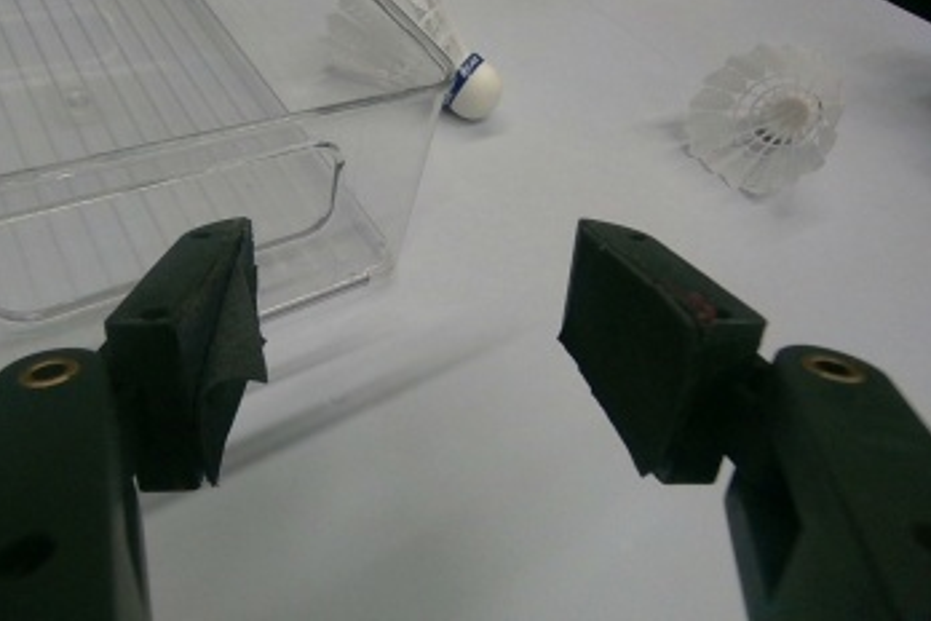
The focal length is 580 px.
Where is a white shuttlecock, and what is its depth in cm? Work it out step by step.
Position in the image: (766, 111)
Endpoints: (745, 192), (781, 46)
Size in the image = sqrt((781 - 745)**2 + (192 - 46)**2) = 150 px
True size ~ 6.5 cm
Distance = focal length * true size / size in the image = 580 * 6.5 / 150 = 25.1 cm
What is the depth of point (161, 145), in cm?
11.8
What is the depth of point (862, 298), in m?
0.249
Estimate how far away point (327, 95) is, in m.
0.270
